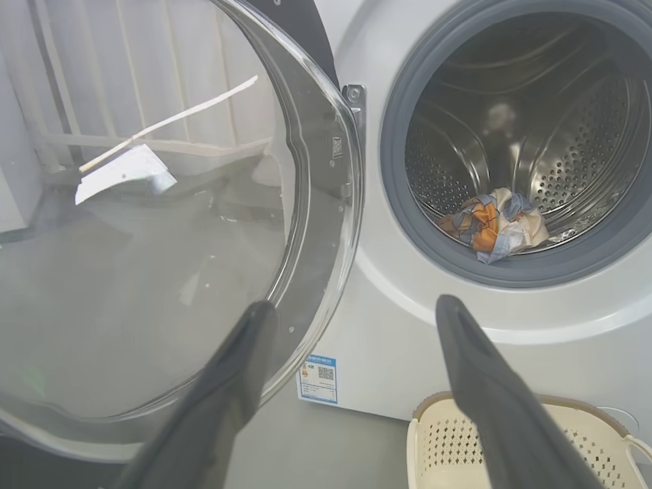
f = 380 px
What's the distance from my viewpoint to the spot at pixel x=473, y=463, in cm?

It's 54.1 cm away.

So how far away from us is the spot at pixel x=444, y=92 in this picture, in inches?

The depth is 28.4 in.

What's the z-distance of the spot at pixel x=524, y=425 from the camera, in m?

About 0.059 m from the camera.

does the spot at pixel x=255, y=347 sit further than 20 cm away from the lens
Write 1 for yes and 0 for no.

0

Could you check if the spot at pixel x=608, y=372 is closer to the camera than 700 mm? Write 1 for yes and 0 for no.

1

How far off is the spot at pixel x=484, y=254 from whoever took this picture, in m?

0.501 m, roughly.

